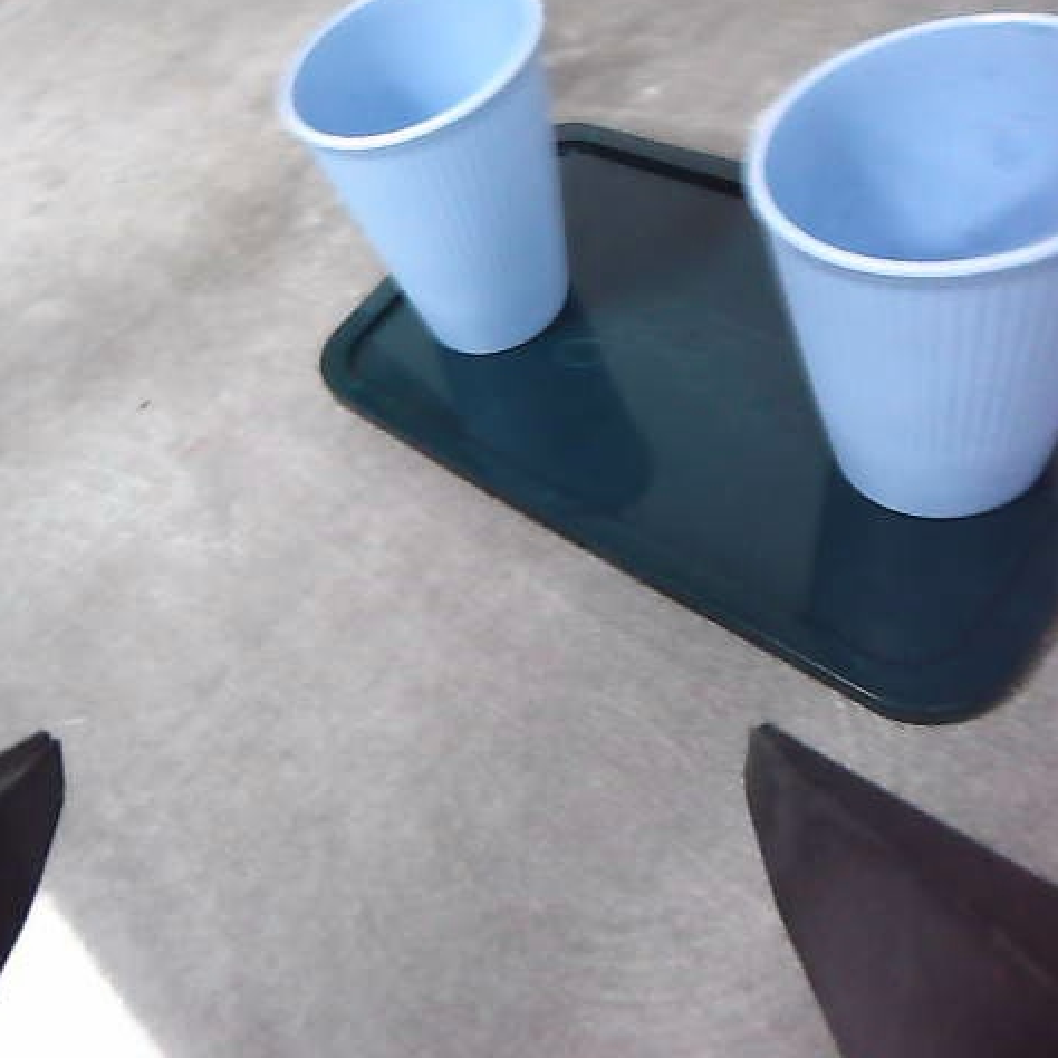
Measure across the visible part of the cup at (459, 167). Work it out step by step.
Physical size ≈ 7.2 cm
Edges: (334, 180), (554, 158)
Size in the image = √((554 − 334)² + (180 − 158)²) = 221 px
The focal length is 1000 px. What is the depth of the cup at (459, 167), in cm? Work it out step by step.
Distance from the camera = focal length × physical size / size in the image = 1000 × 7.2 / 221 = 32.6 cm
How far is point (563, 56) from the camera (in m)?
0.479
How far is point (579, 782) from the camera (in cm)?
28.4
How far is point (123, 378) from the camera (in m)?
0.461
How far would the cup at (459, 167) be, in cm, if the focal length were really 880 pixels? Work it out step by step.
Distance from the camera = focal length × physical size / size in the image = 880 × 7.2 / 221 = 28.7 cm
